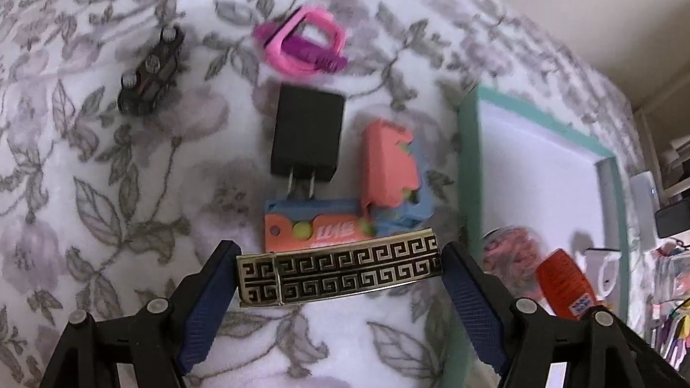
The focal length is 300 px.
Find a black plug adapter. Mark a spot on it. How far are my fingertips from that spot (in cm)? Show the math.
Where the fingertips would meet: pixel (338, 243), depth ≈ 13.1 cm
Black plug adapter: pixel (309, 131), depth ≈ 17.3 cm
Forward = object depth - fingertip depth = 17.3 - 13.1 = 4.2 cm
Right of the fingertips ≈ -1.7 cm
Down from the fingertips ≈ -5.4 cm
Distance = √(forward² + right² + down²) = √(4.2² + (-1.7)² + (-5.4)²) = 7.0 cm
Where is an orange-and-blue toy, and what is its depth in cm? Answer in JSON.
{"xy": [368, 201], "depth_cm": 15.8}
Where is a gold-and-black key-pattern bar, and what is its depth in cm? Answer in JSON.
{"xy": [338, 272], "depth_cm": 10.8}
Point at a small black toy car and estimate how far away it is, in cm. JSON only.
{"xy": [150, 72], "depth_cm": 16.4}
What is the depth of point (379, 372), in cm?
15.3
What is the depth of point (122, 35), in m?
0.20
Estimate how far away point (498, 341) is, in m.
0.06
